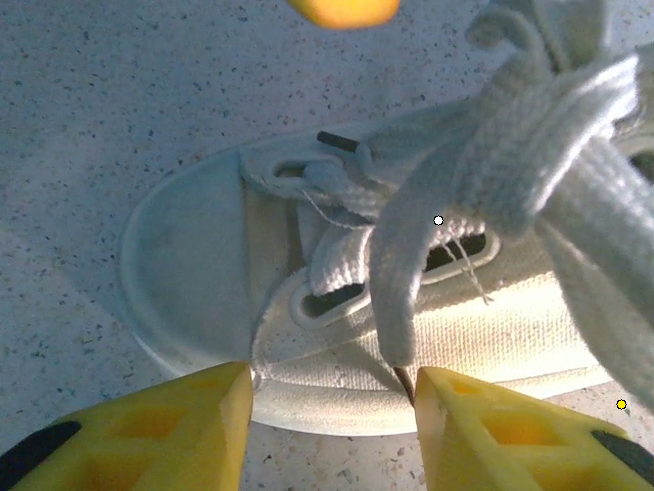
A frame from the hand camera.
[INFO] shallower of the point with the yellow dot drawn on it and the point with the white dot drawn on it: point with the white dot drawn on it
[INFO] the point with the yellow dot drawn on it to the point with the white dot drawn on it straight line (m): 0.109
